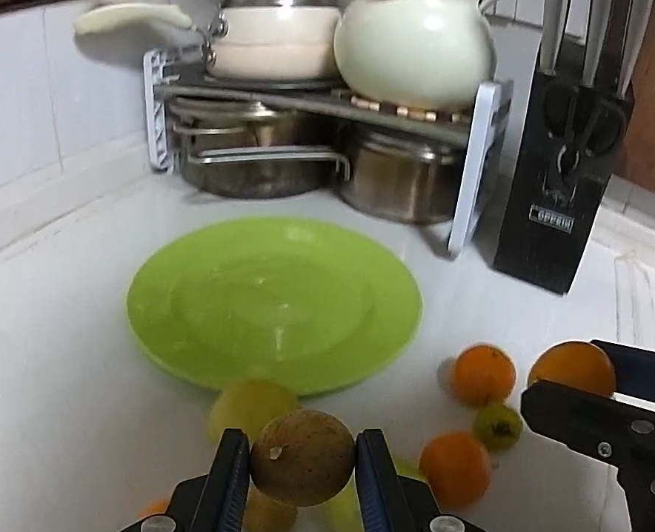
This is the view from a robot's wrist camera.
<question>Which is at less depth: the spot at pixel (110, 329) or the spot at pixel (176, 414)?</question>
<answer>spot at pixel (176, 414)</answer>
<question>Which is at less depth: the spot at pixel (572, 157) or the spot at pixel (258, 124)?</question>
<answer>spot at pixel (572, 157)</answer>
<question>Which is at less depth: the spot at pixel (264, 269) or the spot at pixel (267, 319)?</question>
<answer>spot at pixel (267, 319)</answer>
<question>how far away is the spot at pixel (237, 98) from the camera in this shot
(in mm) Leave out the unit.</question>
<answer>457</answer>
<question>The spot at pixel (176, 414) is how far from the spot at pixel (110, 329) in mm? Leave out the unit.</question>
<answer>104</answer>
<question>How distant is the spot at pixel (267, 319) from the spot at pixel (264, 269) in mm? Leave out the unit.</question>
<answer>68</answer>
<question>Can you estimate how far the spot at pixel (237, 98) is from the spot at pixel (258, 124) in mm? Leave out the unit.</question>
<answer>36</answer>
